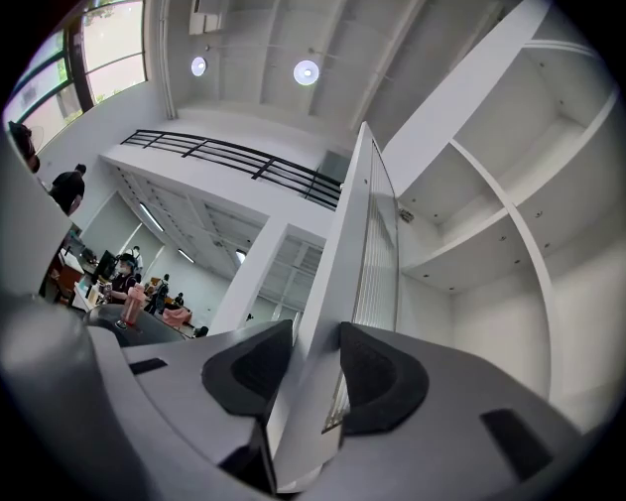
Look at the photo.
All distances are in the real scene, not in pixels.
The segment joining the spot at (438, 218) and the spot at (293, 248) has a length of 2.18 m.
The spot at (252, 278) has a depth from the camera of 1.27 m.
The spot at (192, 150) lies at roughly 2.02 m from the camera.
